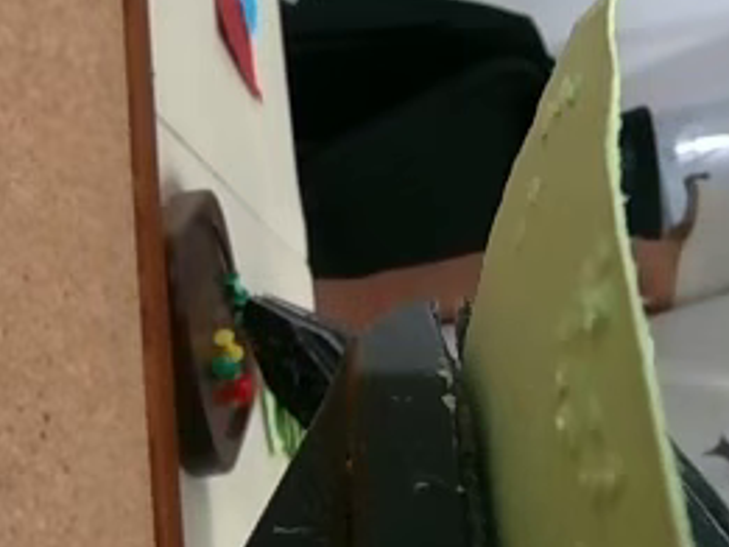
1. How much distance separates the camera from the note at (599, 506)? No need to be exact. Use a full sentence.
The camera is separated from the note at (599, 506) by 6 centimeters.
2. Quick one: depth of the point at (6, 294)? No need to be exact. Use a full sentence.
The point at (6, 294) sits 23 centimeters from the camera.
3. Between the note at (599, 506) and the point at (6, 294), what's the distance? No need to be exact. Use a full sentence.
Measured point to point, the note at (599, 506) and the point at (6, 294) are 19 centimeters apart.
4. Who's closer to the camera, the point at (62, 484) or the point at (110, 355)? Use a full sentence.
Of the point at (62, 484) and the point at (110, 355), the shallower in depth is the point at (62, 484).
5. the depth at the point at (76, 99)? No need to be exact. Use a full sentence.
Looking through the camera, the point at (76, 99) is about 29 centimeters away.
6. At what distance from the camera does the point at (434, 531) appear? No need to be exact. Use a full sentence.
Along the camera's viewing axis, the point at (434, 531) is 7 centimeters out.
